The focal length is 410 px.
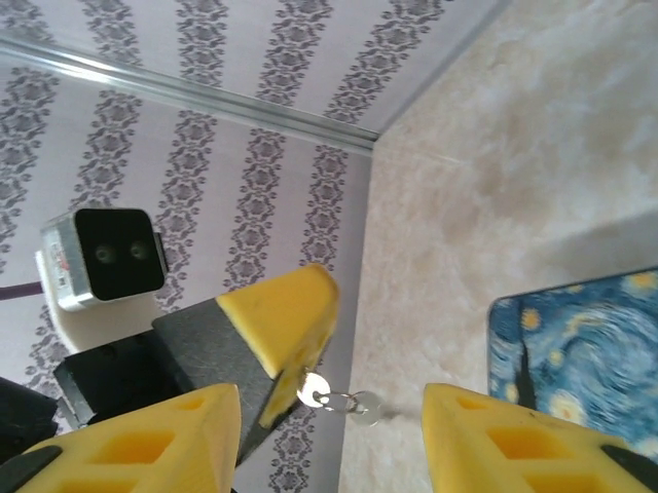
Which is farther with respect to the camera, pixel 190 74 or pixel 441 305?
pixel 190 74

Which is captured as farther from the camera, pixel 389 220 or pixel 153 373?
pixel 389 220

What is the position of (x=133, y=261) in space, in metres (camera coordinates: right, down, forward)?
(-0.090, 0.005, 0.185)

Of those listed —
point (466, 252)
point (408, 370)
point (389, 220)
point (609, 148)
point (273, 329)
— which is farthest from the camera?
point (389, 220)

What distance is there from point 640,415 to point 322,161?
0.707m

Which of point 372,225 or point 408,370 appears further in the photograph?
point 372,225

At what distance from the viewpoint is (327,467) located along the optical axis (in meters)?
0.715

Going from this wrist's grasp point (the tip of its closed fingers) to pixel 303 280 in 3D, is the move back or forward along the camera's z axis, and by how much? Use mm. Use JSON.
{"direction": "forward", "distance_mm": 56}

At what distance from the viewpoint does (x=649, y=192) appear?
26.0 centimetres

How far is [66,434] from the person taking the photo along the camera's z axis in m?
0.068

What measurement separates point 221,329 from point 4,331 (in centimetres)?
67.1

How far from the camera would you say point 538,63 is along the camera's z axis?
382 mm

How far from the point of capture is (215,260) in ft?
2.376

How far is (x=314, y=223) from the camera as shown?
79.1 centimetres

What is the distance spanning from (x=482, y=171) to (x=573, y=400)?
28.8 cm

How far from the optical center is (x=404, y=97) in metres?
0.699

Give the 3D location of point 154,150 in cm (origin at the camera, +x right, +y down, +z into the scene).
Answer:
(-31.4, -18.1, 72.4)

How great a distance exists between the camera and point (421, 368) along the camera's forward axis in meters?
0.488

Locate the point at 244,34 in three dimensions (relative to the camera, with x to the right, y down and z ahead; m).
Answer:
(-0.128, -0.326, 0.604)

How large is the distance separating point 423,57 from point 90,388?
611 millimetres

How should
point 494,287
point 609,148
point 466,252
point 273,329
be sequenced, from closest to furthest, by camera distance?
point 273,329 → point 609,148 → point 494,287 → point 466,252

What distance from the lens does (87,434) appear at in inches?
2.68

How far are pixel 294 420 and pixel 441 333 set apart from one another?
379mm

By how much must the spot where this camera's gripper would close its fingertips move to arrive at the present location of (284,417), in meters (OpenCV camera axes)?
(-0.020, 0.036, 0.079)

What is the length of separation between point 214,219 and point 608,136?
605 millimetres

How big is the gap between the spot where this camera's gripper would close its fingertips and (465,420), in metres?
0.033

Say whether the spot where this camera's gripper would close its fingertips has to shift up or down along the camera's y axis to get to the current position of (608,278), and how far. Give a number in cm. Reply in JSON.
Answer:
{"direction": "up", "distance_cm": 2.2}
